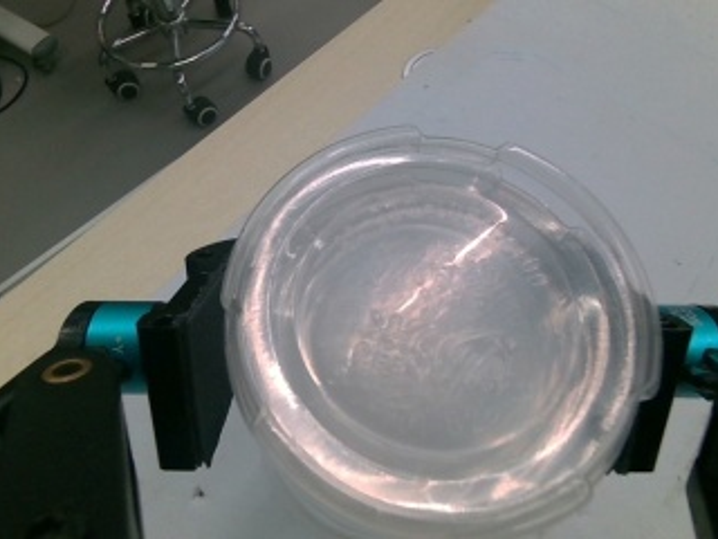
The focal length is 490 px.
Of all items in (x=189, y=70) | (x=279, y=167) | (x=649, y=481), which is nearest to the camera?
(x=649, y=481)

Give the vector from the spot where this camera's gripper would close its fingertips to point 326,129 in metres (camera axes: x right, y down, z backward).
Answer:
(-0.029, -0.098, -0.204)

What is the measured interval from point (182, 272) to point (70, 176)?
3.201ft

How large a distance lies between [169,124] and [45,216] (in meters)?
0.332

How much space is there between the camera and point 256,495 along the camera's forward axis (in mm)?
208

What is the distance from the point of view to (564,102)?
30.1 cm

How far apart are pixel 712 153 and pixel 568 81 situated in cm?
9.2

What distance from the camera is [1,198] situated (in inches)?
40.08

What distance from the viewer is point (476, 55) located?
0.316 metres

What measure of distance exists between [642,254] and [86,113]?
3.978 feet

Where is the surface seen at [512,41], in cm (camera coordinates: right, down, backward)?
(10.1, -15.1, -32.2)

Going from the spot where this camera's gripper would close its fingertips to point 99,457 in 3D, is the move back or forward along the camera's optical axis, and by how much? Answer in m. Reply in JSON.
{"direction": "back", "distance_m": 0.059}

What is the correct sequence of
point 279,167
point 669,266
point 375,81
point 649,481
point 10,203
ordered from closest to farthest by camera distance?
point 649,481 → point 669,266 → point 279,167 → point 375,81 → point 10,203

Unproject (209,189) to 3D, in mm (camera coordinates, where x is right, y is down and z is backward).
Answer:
(-92, -49, -295)

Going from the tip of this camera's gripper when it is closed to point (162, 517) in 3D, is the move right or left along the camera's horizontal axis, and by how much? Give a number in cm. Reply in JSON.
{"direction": "left", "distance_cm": 9.1}

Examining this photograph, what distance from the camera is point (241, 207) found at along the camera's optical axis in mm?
290

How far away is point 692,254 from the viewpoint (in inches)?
10.23

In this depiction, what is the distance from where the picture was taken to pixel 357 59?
1.121 feet

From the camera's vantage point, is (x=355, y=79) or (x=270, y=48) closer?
(x=355, y=79)

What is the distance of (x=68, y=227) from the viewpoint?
99.5cm

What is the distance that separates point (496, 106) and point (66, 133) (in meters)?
1.112

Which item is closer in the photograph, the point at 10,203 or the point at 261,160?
the point at 261,160

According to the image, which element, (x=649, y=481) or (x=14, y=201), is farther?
(x=14, y=201)

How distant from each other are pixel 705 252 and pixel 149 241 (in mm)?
306

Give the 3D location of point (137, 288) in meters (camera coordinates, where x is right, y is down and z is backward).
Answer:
(-0.124, 0.011, -0.267)

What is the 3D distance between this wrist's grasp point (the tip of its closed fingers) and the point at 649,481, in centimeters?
17.8

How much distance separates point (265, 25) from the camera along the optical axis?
1.192 meters
